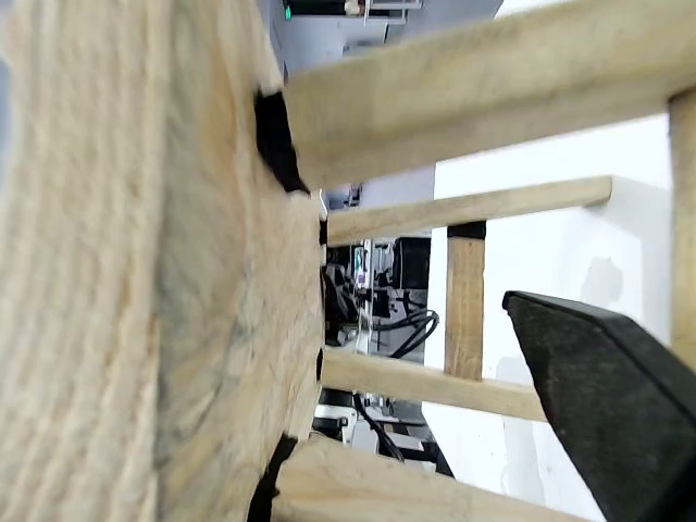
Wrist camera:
The spot at <71, 496> to the spot at <99, 230>, how far?
Options: 7.0 cm | 9.9 cm | 4.9 cm | 3.4 cm
7.0 cm
Determine the distance from the spot at <78, 20> to the spot at <561, 370>.
Options: 9.2 cm | 30.6 cm | 13.7 cm | 20.5 cm
13.7 cm
For this image, determine the depth of the spot at <78, 20>.
Options: 16.5 cm | 7.5 cm
7.5 cm
how far away is the spot at <92, 371> from the spot at <36, 328>
1.7 cm
